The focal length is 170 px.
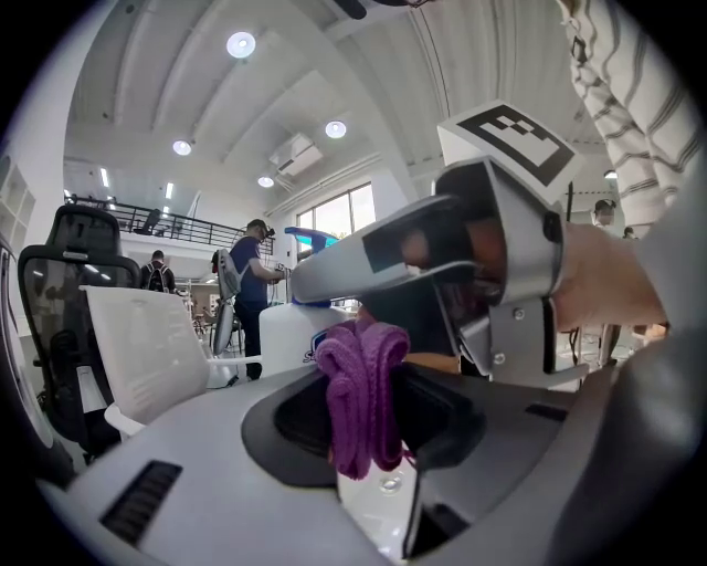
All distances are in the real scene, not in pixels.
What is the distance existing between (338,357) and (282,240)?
6.790 meters

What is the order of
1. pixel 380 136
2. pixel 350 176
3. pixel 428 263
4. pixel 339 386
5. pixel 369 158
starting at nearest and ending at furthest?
1. pixel 339 386
2. pixel 428 263
3. pixel 380 136
4. pixel 369 158
5. pixel 350 176

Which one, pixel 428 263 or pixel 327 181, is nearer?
pixel 428 263

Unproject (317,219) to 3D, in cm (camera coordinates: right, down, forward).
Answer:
(-137.7, -225.5, 574.2)

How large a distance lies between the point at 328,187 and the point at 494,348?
231.85 inches

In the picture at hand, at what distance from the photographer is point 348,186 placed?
16.457ft

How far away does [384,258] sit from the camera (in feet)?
0.303

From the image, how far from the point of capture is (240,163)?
4198mm

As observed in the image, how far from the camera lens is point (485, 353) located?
0.276ft

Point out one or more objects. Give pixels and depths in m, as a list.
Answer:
- bunched purple cloth [362, 392]: 0.060 m

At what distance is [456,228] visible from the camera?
8.4 cm

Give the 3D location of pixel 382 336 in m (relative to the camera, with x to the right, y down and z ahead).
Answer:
(0.011, 0.023, 0.069)

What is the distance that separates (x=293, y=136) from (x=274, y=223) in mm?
3538

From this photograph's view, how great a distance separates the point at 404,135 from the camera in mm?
1501

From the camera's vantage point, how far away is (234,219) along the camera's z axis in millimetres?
4925

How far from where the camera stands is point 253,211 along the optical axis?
5392 millimetres

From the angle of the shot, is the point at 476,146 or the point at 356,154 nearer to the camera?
the point at 476,146

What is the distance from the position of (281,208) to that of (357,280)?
671.0cm
